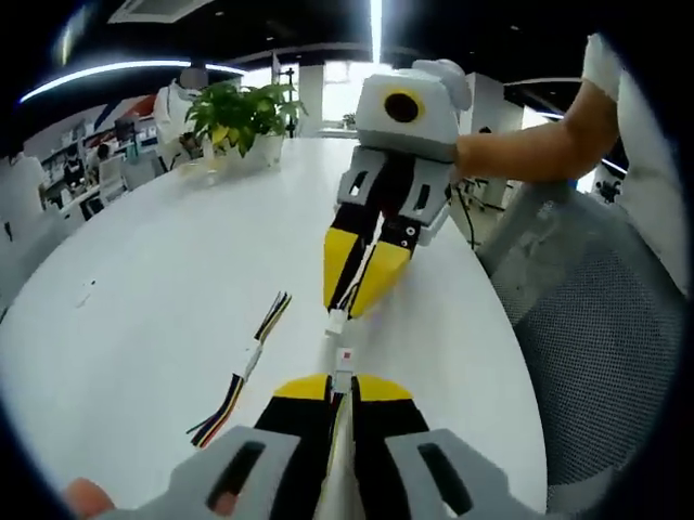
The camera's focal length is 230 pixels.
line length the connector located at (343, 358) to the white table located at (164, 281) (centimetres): 25.3
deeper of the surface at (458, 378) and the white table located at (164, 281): white table located at (164, 281)
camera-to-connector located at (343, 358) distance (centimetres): 12.6
